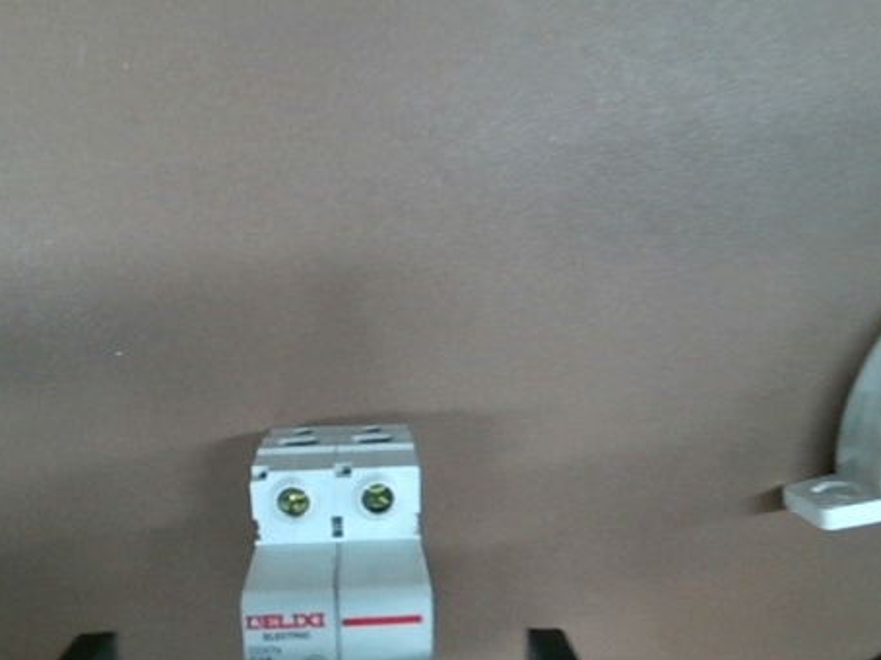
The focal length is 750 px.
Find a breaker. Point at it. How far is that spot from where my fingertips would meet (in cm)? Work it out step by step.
Where the fingertips would meet: at (322, 649), depth: about 16.4 cm
Breaker: at (338, 635), depth: about 14.6 cm
Forward = object depth - fingertip depth = 14.6 - 16.4 = -1.8 cm
Right of the fingertips: about 0.4 cm
Down from the fingertips: about -0.9 cm
Total distance = sqrt(forward^2 + right^2 + down^2) = sqrt((-1.8)^2 + 0.4^2 + (-0.9)^2) = 2.1 cm
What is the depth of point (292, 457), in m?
0.172
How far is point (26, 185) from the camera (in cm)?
18.3
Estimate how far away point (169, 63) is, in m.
0.177
